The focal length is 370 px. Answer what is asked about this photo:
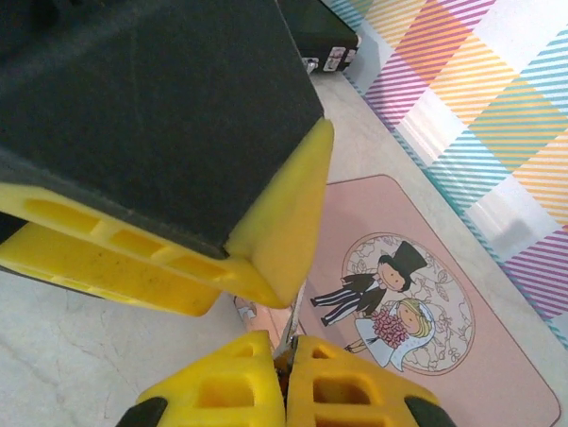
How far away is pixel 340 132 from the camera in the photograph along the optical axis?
0.54 meters

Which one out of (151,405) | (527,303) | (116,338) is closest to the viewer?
(151,405)

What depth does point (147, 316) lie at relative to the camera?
11.53 inches

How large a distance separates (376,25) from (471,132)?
0.787 ft

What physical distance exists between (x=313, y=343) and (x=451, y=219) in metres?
0.49

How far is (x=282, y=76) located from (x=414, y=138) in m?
0.57

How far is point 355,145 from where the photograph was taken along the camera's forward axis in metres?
0.54

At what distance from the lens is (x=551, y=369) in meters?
0.42

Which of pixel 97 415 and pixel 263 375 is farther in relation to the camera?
pixel 97 415

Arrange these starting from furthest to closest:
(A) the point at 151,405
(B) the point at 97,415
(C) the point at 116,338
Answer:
(C) the point at 116,338, (B) the point at 97,415, (A) the point at 151,405

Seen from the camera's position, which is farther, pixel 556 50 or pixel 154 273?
pixel 556 50

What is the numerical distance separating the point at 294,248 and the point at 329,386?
2.8 centimetres

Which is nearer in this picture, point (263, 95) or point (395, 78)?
point (263, 95)

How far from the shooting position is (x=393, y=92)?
60.4cm

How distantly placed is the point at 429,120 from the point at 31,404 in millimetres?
570

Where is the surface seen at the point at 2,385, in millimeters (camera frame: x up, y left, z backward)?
(-112, 183, -235)

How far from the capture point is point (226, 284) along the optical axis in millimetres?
67

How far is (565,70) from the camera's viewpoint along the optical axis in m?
0.42

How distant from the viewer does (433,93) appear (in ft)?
1.81

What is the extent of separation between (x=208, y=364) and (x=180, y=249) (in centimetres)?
3.3

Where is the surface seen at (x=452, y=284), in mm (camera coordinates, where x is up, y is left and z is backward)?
(-60, -143, -314)

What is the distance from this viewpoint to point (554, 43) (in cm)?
42.8

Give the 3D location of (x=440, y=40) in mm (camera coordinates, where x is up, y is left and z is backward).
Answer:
(246, -222, -530)
